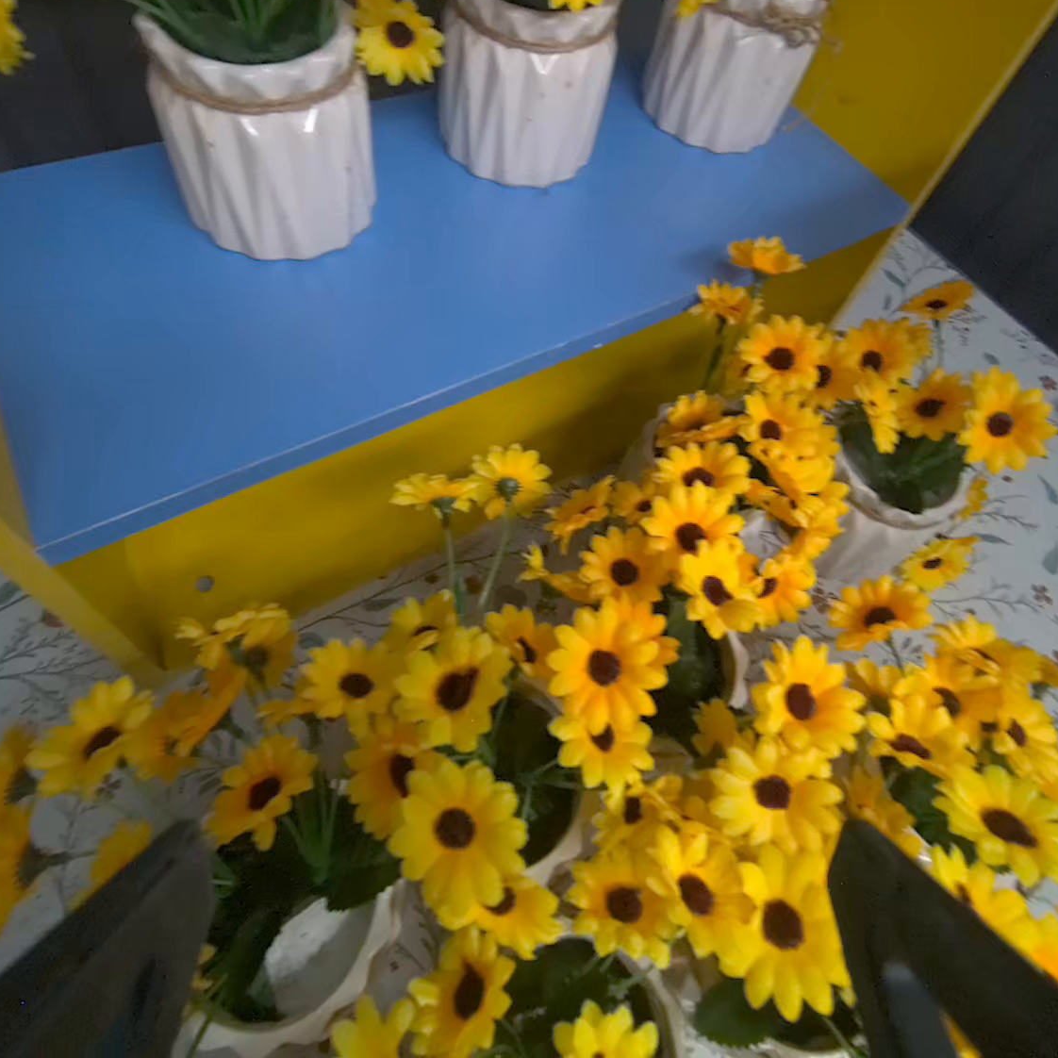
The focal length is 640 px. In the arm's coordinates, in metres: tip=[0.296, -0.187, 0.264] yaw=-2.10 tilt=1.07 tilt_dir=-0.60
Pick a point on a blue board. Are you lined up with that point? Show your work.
Blue board: at (187, 368)
Spot straight below the gripper: (472, 895)
Offset right in the picture ≈ -0.124 m
Offset up in the picture ≈ 0.175 m
Picture right, in the arm's axes = (cos(yaw), sin(yaw)) = (cos(-2.10), sin(-2.10)) = (-0.505, -0.863)
Picture up, in the arm's axes = (-sin(yaw), cos(yaw)) = (0.863, -0.505)
Move = offset right * picture right + offset up * picture up = -0.124 * (-0.505, -0.863) + 0.175 * (0.863, -0.505) = (0.214, 0.019) m
Goal = tip + move = (0.296, -0.187) + (0.214, 0.019) = (0.510, -0.168) m
Length of the move = sqrt(0.214^2 + 0.019^2) = 0.215 m
Lined up (within 0.02 m)? 0.215 >= 0.02, so no
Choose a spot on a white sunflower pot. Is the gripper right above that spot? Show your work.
White sunflower pot: at (268, 128)
Spot straight below the gripper: (472, 895)
Offset right in the picture ≈ -0.094 m
Offset up in the picture ≈ 0.243 m
Picture right, in the arm's axes = (cos(yaw), sin(yaw)) = (cos(-2.10), sin(-2.10)) = (-0.505, -0.863)
Picture up, in the arm's axes = (-sin(yaw), cos(yaw)) = (0.863, -0.505)
Move = offset right * picture right + offset up * picture up = -0.094 * (-0.505, -0.863) + 0.243 * (0.863, -0.505) = (0.257, -0.042) m
Goal = tip + move = (0.296, -0.187) + (0.257, -0.042) = (0.553, -0.229) m
Length of the move = sqrt(0.257^2 + (-0.042)^2) = 0.260 m
Lined up (within 0.02 m)? 0.260 >= 0.02, so no
